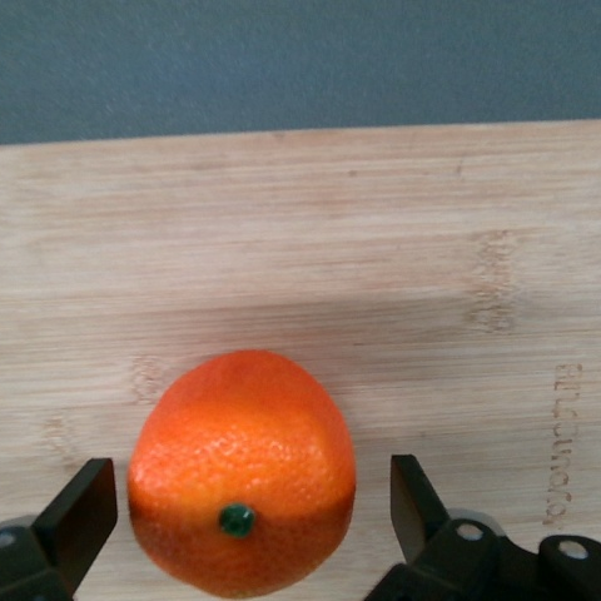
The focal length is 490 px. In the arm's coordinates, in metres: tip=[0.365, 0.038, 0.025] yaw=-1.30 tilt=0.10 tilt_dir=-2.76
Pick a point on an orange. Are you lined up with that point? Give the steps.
Orange: at (242, 473)
Where the gripper would land: (254, 489)
Error right in the picture: about 0.000 m
Error up in the picture: about 0.028 m
Picture right, in the arm's axes = (cos(yaw), sin(yaw)) = (cos(-1.30), sin(-1.30)) = (0.267, -0.964)
Picture up, in the arm's axes = (-sin(yaw), cos(yaw)) = (0.964, 0.267)
Move = error right * picture right + error up * picture up = 0.000 * (0.267, -0.964) + 0.028 * (0.964, 0.267) = (0.027, 0.007) m
Goal = tip + move = (0.365, 0.038) + (0.027, 0.007) = (0.392, 0.045) m
Length of the move = sqrt(0.027^2 + 0.007^2) = 0.028 m
Lined up (within 0.02 m)? 0.028 >= 0.02, so no
